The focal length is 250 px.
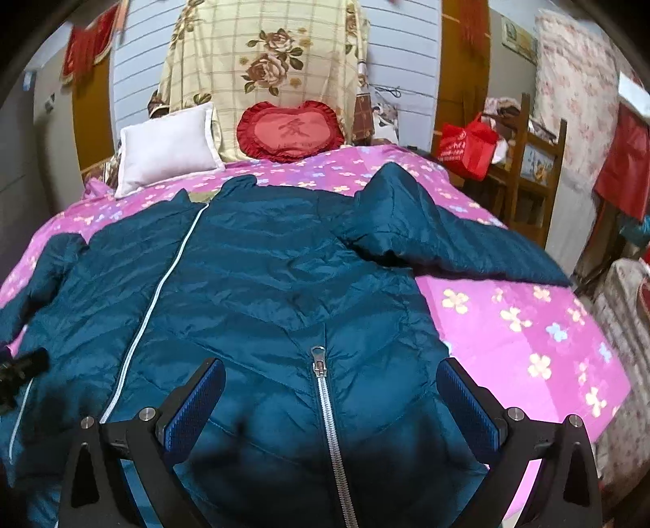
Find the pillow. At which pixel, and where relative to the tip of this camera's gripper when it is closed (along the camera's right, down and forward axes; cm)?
[167,148], offset (-57.8, -54.1, 53.4)

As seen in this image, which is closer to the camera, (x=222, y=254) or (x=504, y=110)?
(x=222, y=254)

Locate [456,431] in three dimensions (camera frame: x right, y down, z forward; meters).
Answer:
(0.091, 0.101, 0.139)

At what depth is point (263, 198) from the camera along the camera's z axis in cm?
41.6

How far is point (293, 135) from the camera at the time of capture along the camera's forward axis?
89.4 cm

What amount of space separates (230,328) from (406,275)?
0.186m

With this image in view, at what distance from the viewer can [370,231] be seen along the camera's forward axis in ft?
0.912

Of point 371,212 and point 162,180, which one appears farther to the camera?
point 162,180

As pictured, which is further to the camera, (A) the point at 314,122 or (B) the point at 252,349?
(A) the point at 314,122

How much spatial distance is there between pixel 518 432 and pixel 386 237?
241 millimetres

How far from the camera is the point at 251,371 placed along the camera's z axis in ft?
0.565

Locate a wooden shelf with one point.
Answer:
(540, 170)

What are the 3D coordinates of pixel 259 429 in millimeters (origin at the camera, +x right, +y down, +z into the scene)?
(-44, 91, 141)

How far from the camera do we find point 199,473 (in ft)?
0.354

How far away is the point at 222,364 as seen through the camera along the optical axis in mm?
107

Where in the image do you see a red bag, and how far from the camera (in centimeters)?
(467,148), 88.0 centimeters

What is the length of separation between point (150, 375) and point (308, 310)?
15.1 centimetres

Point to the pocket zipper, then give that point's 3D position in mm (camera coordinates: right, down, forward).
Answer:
[325, 410], at (-1, 82, 156)

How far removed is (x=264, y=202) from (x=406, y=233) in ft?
0.819

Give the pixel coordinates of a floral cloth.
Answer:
(263, 60)

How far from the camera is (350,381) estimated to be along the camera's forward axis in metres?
0.171

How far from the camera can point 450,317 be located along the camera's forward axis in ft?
0.828
